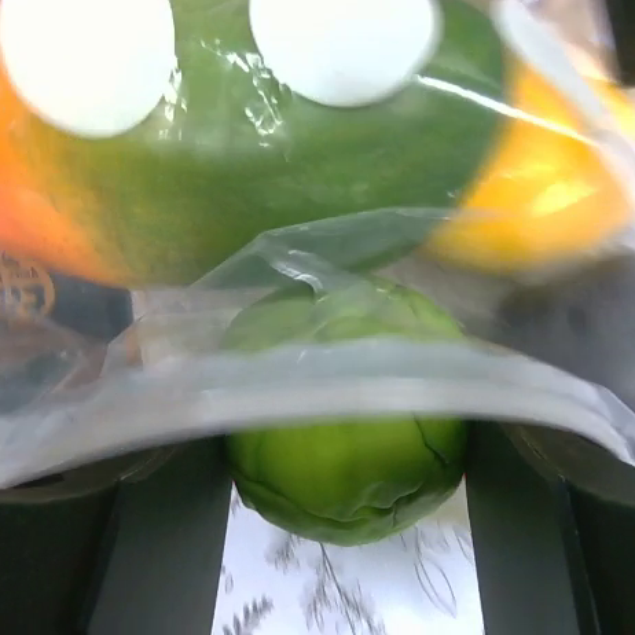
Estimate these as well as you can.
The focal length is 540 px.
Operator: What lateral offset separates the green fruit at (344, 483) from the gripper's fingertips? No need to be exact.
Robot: left 1 mm
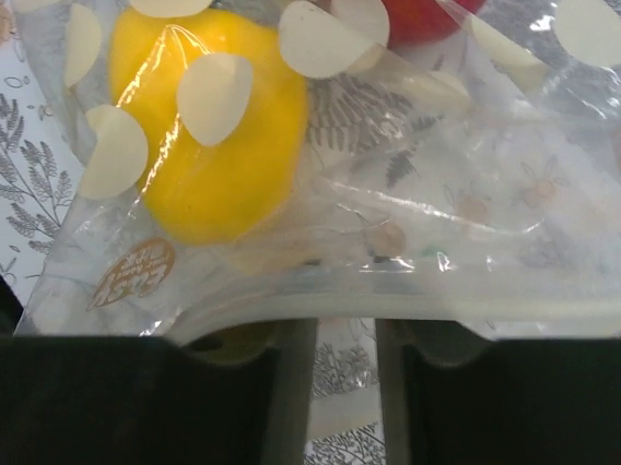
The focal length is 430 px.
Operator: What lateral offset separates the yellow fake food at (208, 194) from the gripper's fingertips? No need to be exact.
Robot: left 43 mm
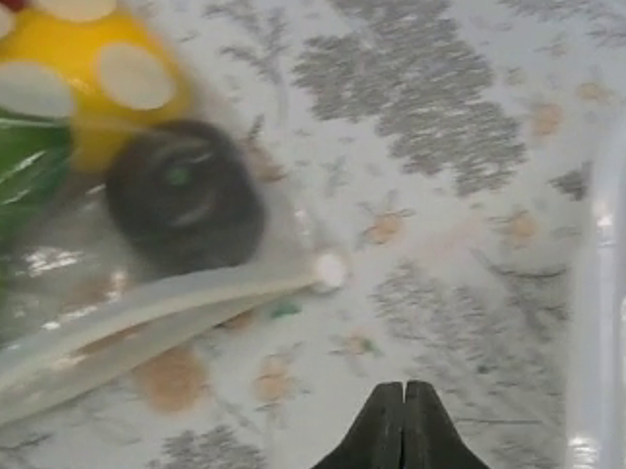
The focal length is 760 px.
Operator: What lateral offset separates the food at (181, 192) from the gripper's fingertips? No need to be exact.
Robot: left 87 mm
